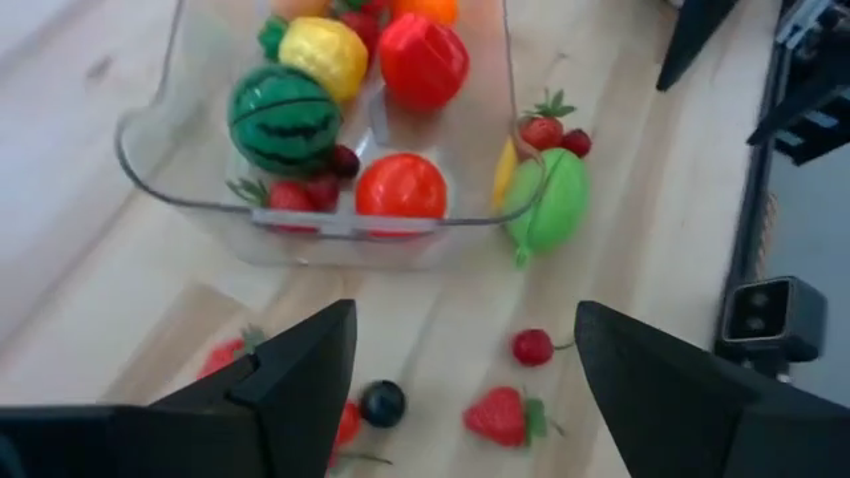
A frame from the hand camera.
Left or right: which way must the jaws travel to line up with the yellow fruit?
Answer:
Left.
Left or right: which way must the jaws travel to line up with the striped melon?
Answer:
Left.
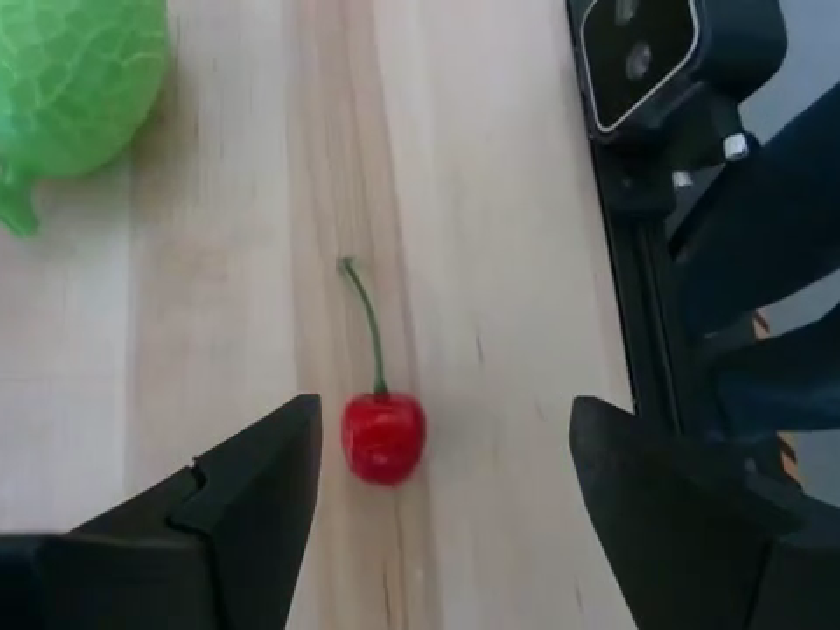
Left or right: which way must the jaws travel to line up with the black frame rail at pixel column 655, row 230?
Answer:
Right.
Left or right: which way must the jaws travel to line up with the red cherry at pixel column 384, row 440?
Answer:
Left.
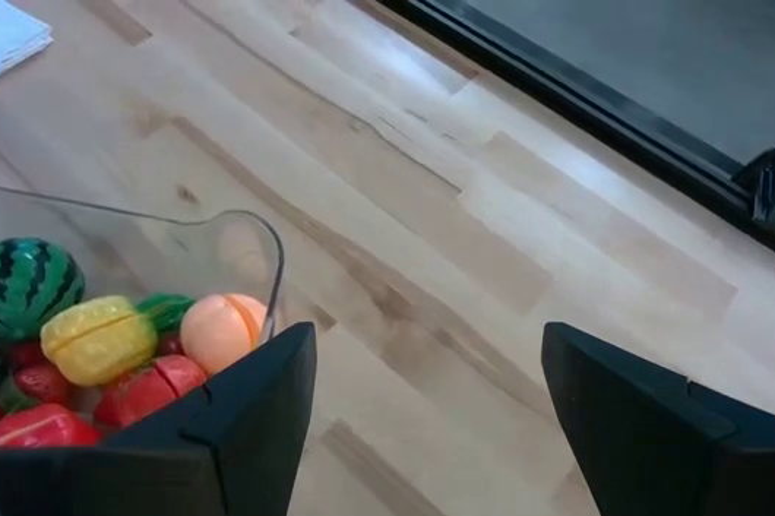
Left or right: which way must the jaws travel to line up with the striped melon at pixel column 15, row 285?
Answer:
Left.
